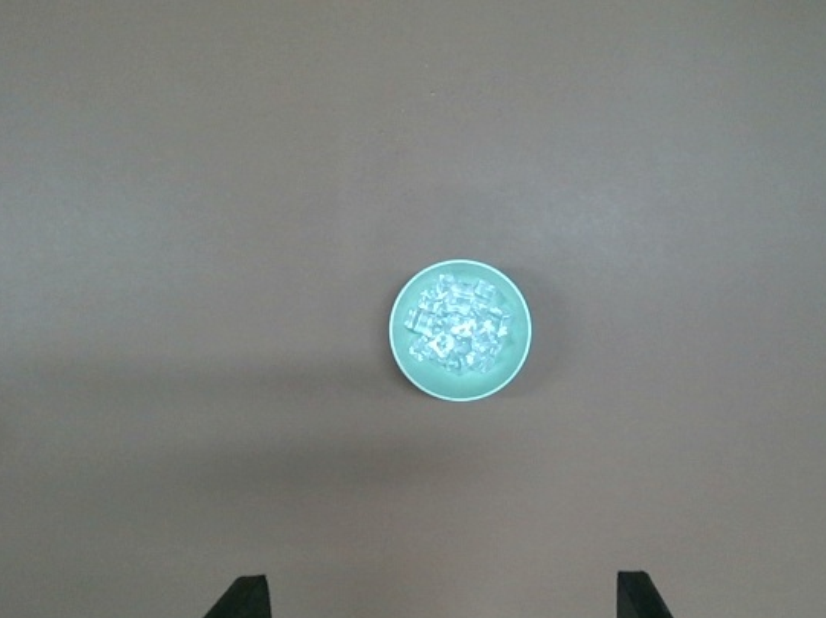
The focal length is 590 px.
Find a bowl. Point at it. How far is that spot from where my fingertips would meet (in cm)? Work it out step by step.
Where the fingertips would meet: at (444, 583), depth ~ 16.4 cm
Bowl: at (519, 359), depth ~ 57.5 cm
Ahead = object depth - fingertip depth = 57.5 - 16.4 = 41.1 cm
Right of the fingertips ~ 4.7 cm
Down from the fingertips ~ -6.9 cm
Total distance = sqrt(ahead**2 + right**2 + down**2) = sqrt(41.1**2 + 4.7**2 + (-6.9)**2) = 41.9 cm
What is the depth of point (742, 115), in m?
0.584
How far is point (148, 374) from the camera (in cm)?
61.5
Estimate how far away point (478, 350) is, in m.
0.590
